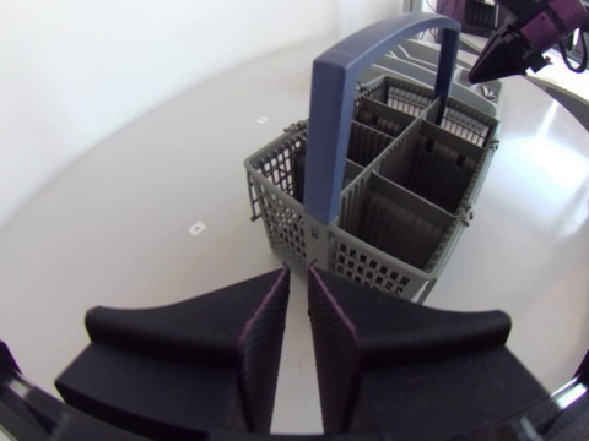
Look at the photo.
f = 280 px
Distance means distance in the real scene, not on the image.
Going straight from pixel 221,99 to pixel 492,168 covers 518 millimetres.
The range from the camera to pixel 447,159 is 236 millimetres.
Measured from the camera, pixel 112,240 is 309 millimetres away.
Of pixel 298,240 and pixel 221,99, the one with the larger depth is pixel 221,99.
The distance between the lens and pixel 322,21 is 769 millimetres.
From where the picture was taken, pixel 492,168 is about 341 millimetres away.
